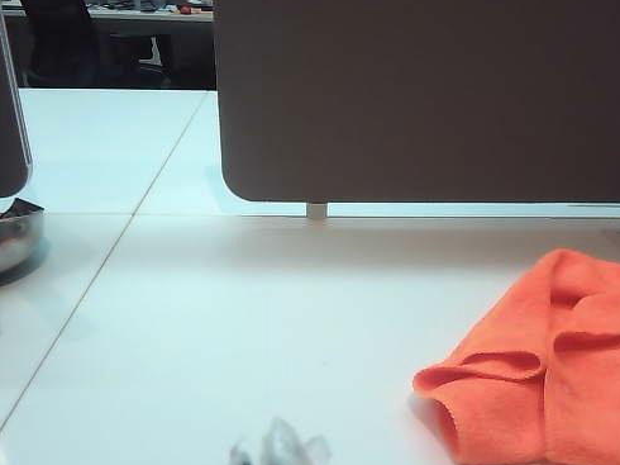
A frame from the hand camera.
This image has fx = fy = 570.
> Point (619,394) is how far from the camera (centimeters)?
34.9 centimeters
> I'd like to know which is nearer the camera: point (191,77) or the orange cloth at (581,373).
the orange cloth at (581,373)
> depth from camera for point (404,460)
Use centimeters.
31.7 centimeters
